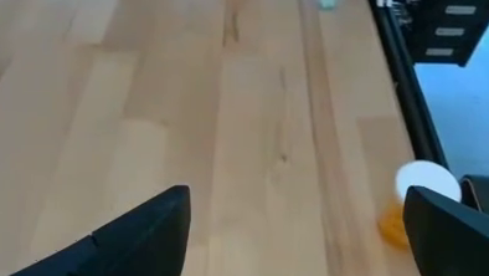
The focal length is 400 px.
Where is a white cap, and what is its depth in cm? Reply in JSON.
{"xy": [422, 173], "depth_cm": 29.3}
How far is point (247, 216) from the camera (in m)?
0.339
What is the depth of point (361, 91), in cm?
43.6
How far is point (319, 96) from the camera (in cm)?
42.9
